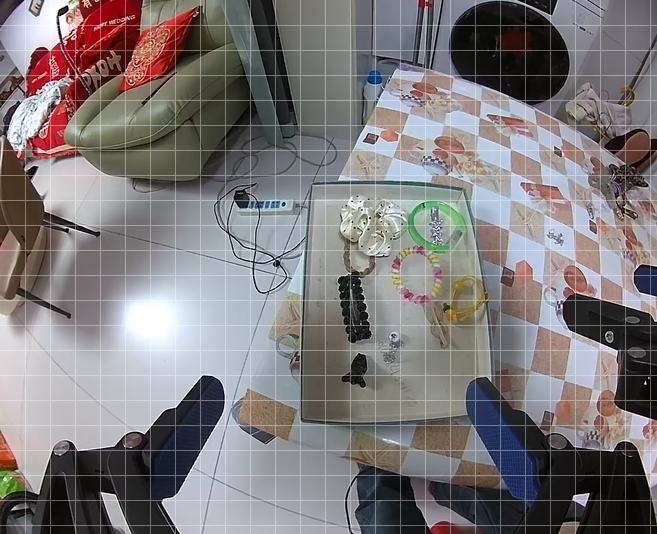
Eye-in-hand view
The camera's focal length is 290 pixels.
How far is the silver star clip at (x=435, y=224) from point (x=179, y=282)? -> roughly 971 mm
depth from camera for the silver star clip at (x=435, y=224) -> roughly 370 mm
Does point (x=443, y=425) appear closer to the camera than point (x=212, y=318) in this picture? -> yes
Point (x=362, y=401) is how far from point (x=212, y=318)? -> roughly 793 mm
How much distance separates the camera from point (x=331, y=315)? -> roughly 337 mm
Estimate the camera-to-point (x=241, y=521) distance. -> roughly 654 mm
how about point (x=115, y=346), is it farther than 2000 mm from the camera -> no
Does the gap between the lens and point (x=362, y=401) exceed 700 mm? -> no
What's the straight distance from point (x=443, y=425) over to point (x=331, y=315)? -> roughly 186 mm
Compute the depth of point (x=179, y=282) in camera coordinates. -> roughly 1017 mm
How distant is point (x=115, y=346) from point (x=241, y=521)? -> roughly 838 mm
